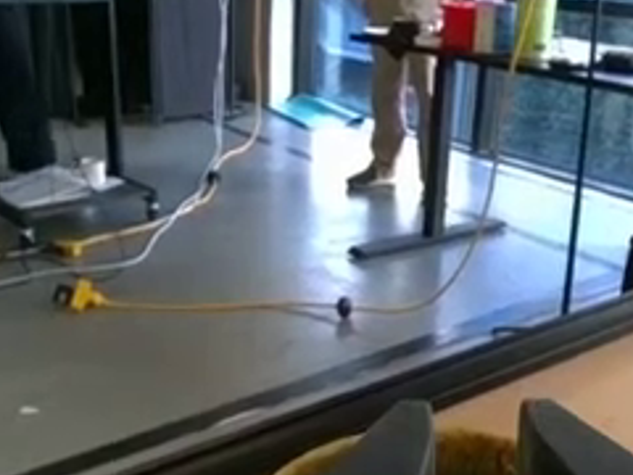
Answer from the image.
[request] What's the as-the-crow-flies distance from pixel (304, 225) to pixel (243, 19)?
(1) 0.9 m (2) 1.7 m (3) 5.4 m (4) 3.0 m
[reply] (2) 1.7 m
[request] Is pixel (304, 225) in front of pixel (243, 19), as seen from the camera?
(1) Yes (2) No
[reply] (1) Yes
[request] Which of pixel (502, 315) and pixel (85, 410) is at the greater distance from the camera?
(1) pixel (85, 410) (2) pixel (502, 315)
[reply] (2) pixel (502, 315)
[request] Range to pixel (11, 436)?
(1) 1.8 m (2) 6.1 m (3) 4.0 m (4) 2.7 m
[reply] (1) 1.8 m
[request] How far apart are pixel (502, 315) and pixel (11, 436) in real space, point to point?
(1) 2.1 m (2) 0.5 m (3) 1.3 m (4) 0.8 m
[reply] (3) 1.3 m
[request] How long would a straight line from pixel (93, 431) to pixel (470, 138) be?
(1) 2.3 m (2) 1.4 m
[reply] (1) 2.3 m
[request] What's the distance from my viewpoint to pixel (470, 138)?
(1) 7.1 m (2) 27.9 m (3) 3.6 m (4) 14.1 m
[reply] (3) 3.6 m
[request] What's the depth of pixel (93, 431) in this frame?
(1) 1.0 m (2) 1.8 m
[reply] (2) 1.8 m
